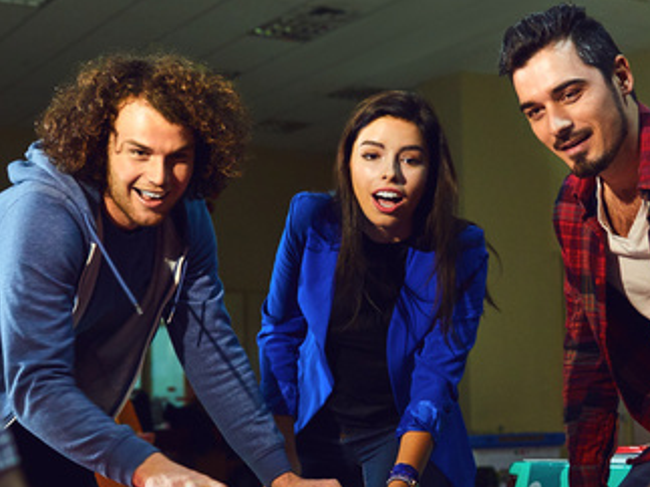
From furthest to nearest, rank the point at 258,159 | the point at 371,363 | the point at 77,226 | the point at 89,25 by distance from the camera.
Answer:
the point at 258,159 > the point at 89,25 > the point at 371,363 > the point at 77,226

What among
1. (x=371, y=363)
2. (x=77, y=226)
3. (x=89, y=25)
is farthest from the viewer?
(x=89, y=25)

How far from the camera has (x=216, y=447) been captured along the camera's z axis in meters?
6.96

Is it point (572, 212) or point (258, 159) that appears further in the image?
point (258, 159)

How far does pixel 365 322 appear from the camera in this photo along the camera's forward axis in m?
2.80

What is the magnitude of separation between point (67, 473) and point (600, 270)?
1144mm

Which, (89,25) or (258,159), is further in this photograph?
(258,159)

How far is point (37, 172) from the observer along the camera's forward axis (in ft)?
7.45

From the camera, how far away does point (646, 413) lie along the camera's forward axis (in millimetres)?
2337

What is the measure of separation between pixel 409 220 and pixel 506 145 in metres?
7.11

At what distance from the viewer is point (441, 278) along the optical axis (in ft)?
9.14

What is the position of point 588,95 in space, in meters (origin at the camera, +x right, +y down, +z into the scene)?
(0.54, -0.30, 2.39)

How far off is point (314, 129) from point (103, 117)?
9.47m

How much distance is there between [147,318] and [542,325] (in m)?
7.84

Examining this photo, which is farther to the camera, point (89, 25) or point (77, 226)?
point (89, 25)

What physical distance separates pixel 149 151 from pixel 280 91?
8.25 metres

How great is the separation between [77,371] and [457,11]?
6.55 metres

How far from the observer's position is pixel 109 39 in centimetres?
895

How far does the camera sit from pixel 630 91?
2449 mm

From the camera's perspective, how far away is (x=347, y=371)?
9.19 feet

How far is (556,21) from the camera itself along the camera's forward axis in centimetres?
243

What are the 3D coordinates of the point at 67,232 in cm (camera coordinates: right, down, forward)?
(-46, -2, 211)

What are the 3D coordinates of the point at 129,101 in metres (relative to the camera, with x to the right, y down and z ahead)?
(-0.38, -0.28, 2.32)
